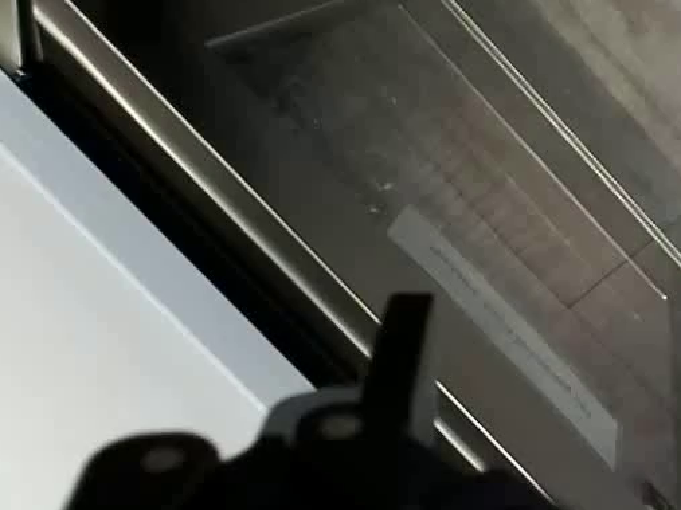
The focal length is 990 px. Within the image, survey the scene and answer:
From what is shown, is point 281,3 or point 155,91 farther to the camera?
point 281,3

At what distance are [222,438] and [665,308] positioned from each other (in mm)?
708

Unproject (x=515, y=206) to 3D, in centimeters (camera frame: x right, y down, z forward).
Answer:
(16.7, -4.7, 93.2)

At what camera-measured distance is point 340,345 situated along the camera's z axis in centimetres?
47.7

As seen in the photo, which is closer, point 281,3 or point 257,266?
point 257,266

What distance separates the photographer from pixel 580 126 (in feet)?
3.962

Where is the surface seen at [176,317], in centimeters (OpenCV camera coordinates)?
(-6.8, 2.6, 43.8)

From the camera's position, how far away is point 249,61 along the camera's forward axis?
57.6 centimetres

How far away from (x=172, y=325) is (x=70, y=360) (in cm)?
5.3

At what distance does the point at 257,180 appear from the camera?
470 millimetres

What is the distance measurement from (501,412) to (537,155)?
61.2 cm

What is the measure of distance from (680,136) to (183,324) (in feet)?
2.950

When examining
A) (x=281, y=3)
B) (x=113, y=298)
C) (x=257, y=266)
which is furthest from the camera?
(x=281, y=3)

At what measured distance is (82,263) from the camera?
0.439m

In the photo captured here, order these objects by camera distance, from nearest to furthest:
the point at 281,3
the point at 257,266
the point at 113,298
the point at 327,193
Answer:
the point at 113,298 < the point at 257,266 < the point at 327,193 < the point at 281,3

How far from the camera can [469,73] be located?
41.69 inches

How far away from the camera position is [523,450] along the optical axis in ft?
1.592

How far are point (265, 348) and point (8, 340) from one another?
110 mm

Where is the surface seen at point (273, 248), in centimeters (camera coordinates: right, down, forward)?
(-3.0, -0.3, 46.8)

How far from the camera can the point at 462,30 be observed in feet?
3.449

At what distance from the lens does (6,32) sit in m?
0.460

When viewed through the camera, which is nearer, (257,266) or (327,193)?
(257,266)

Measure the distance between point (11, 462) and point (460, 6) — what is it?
719mm
